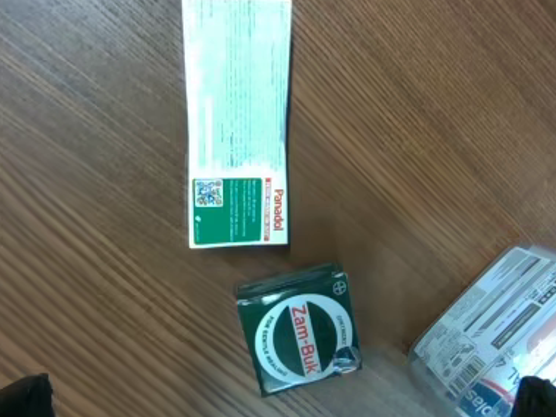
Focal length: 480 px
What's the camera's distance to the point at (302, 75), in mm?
261 mm
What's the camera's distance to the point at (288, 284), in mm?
260 mm
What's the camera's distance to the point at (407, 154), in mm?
279 mm
